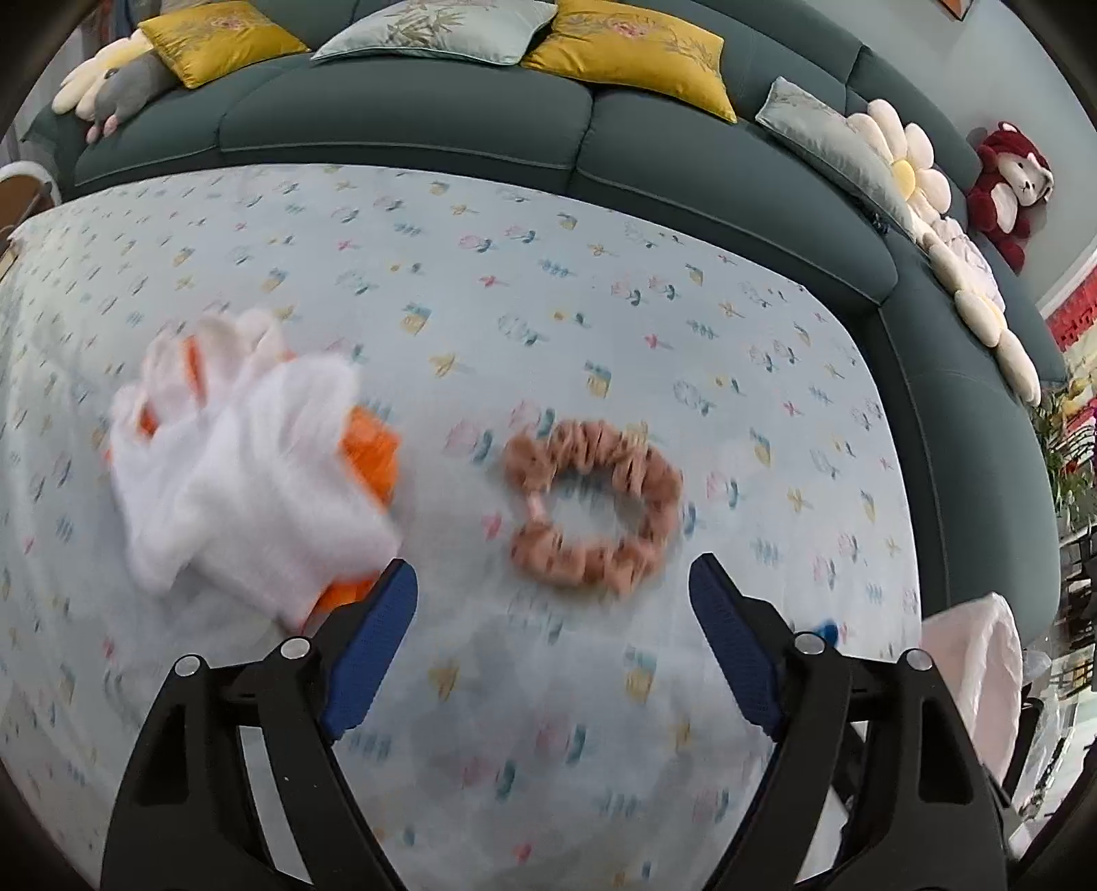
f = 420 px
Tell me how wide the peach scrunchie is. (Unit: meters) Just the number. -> 0.063
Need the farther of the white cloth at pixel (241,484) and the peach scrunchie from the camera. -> peach scrunchie
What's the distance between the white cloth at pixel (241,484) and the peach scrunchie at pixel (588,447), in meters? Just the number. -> 0.127
